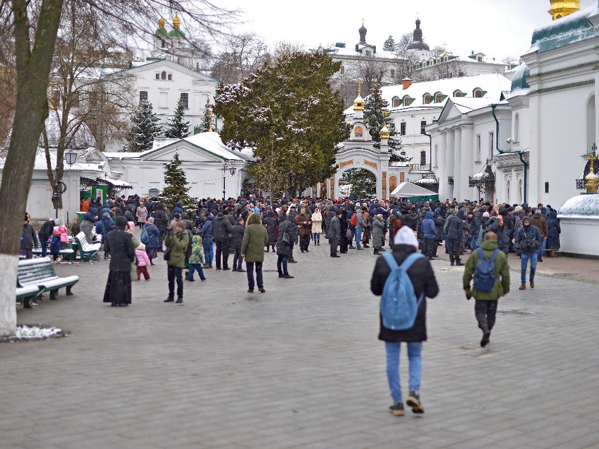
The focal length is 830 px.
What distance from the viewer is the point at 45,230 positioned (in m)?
23.6

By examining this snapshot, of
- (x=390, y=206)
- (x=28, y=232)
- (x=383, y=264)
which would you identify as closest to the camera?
(x=383, y=264)

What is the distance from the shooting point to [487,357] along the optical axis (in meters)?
10.5

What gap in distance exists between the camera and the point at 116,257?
15.1m

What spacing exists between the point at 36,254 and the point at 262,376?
16.7 meters

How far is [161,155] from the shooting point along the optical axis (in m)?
64.7

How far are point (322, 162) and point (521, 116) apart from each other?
46.5 feet

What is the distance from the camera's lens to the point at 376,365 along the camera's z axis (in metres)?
9.82

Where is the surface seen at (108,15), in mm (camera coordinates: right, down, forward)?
(-2883, -3149, 12434)

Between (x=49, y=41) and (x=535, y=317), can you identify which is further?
(x=535, y=317)

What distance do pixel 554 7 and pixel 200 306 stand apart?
118ft

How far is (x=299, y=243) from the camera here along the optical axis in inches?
1351

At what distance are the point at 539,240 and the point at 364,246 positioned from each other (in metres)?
15.8

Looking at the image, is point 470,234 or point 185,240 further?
point 470,234

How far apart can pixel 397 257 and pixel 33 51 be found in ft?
21.1

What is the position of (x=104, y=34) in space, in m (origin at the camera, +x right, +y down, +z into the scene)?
(-3.04, -2.96, 12.84)

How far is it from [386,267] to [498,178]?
4586cm

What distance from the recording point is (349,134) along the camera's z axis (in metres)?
68.4

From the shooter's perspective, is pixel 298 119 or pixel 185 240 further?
pixel 298 119

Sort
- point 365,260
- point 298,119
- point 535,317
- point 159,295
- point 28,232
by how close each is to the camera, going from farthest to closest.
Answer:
point 298,119 > point 365,260 > point 28,232 > point 159,295 > point 535,317

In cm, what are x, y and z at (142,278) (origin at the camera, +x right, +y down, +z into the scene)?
(-401, 139, 2098)

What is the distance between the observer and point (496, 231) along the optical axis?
68.8 feet

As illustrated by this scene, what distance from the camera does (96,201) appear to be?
4400 centimetres
